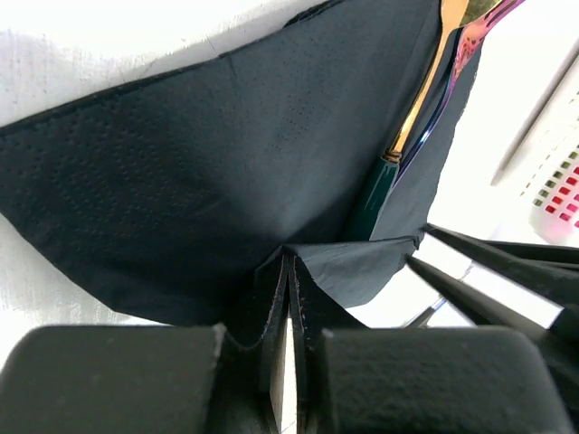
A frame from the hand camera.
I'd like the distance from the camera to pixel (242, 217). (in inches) 4 inches.
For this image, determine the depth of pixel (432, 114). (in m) 0.16 meters.
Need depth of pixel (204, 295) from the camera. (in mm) 120 millimeters.
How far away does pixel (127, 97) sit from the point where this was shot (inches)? 3 inches.
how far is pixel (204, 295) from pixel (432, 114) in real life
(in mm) 129 millimeters.
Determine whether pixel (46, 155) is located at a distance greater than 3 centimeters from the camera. Yes.
